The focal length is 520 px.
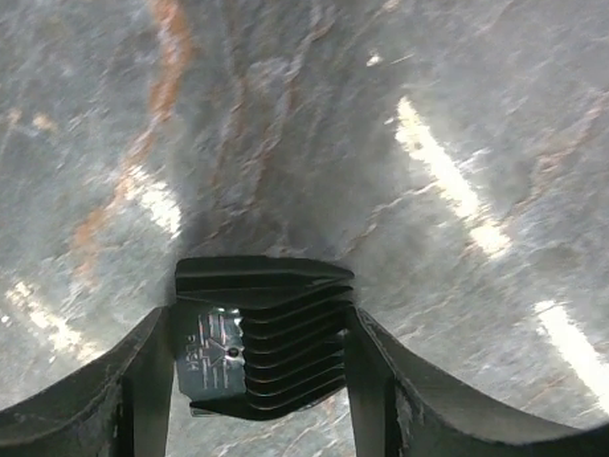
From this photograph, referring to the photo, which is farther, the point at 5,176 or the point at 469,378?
the point at 469,378

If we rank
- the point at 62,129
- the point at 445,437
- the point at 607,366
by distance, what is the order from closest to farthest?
the point at 445,437 < the point at 62,129 < the point at 607,366

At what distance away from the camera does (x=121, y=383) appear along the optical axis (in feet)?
0.294

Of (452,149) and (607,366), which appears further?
(607,366)

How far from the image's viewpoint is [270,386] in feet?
0.472

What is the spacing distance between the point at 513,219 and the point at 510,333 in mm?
37

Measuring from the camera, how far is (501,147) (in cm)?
13.3

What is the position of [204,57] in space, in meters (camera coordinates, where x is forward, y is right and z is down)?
(0.123, -0.024, -0.041)

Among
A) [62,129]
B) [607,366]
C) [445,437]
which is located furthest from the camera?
[607,366]

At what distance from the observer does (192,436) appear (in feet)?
0.561

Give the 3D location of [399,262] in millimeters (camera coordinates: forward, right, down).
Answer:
(146, 26, 10)

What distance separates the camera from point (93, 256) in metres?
0.143

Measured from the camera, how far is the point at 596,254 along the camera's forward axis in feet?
0.477

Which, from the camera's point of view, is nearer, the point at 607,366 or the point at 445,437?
the point at 445,437

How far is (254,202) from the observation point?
13.8 cm

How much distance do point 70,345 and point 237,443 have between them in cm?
6.4

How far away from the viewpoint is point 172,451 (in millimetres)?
173

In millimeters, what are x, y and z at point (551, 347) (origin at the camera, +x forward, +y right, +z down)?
(158, 73, 36)

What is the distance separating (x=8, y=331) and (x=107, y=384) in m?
0.087

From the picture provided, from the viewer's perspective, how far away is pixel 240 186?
5.36 inches

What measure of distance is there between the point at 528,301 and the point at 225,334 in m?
0.087

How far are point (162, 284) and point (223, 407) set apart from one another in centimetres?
4.0
